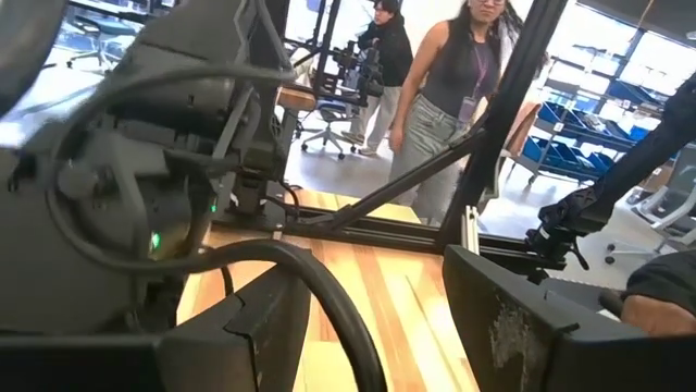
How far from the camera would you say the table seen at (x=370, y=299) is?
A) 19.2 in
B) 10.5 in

A

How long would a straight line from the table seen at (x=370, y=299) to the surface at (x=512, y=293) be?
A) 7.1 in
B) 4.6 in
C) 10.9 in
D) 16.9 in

D

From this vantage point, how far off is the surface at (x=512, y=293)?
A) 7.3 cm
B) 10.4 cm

A

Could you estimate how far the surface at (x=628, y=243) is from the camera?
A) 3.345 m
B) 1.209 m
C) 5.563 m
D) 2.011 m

A

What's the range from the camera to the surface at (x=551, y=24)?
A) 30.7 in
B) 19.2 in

B

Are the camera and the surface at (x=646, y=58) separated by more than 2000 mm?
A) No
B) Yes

B

